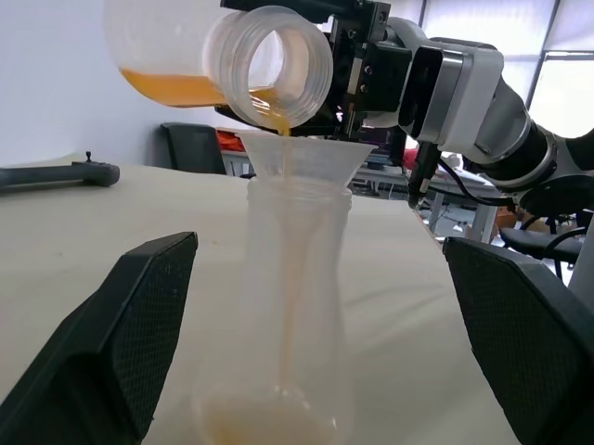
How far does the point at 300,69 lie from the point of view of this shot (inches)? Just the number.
6.7
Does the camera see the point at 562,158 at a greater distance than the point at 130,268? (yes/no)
Yes
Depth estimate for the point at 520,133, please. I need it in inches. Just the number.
10.4
